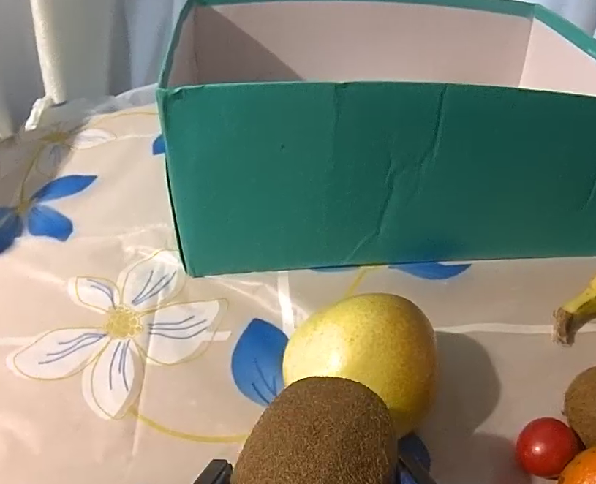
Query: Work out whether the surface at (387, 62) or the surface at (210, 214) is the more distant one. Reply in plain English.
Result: It would be the surface at (387, 62).
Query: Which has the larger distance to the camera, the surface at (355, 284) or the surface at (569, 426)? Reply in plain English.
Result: The surface at (355, 284), it's more distant.
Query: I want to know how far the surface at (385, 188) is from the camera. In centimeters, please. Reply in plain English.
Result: 26.6 centimeters, roughly.
